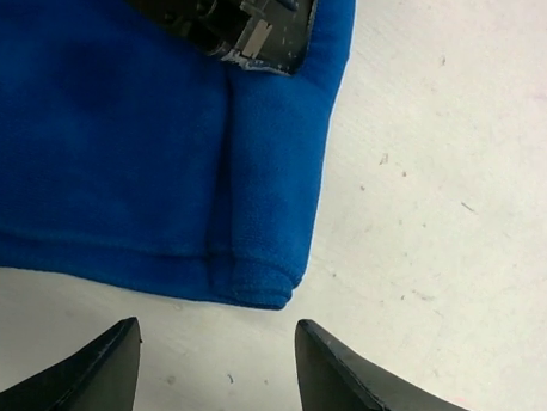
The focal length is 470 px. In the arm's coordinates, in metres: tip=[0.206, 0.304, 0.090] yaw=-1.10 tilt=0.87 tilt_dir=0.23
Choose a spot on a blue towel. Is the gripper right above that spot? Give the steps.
Blue towel: at (37, 130)
Spot straight below the gripper: (173, 306)
Offset right in the picture ≈ -0.059 m
Offset up in the picture ≈ 0.072 m
Picture right, in the arm's axes = (cos(yaw), sin(yaw)) = (cos(-1.10), sin(-1.10)) = (0.454, -0.891)
Picture up, in the arm's axes = (-sin(yaw), cos(yaw)) = (0.891, 0.454)
Move = offset right · picture right + offset up · picture up = -0.059 · (0.454, -0.891) + 0.072 · (0.891, 0.454) = (0.037, 0.085) m
Target = tip + move = (0.206, 0.304) + (0.037, 0.085) = (0.243, 0.389) m
Length of the move = √(0.037² + 0.085²) = 0.093 m
Lined up (within 0.02 m)? 0.093 ≥ 0.02, so no
